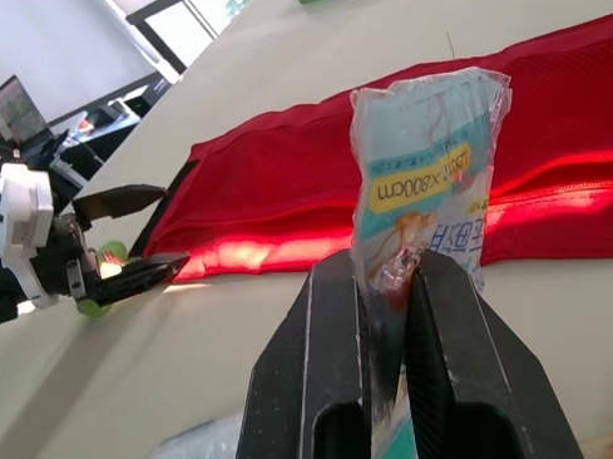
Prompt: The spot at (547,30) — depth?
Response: 33.4cm

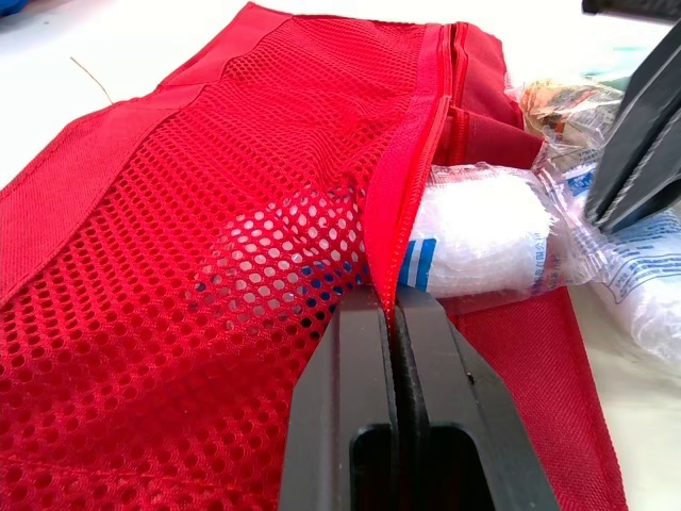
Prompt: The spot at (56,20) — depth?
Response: 30.3cm

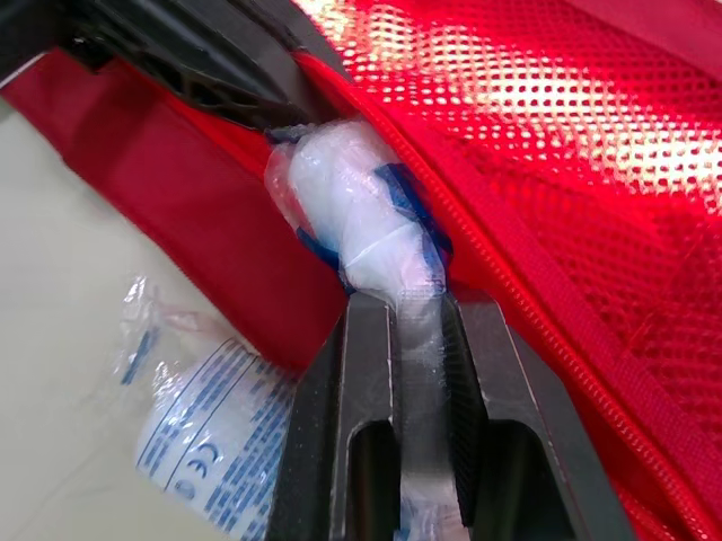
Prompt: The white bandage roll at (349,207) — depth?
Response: 8.9cm

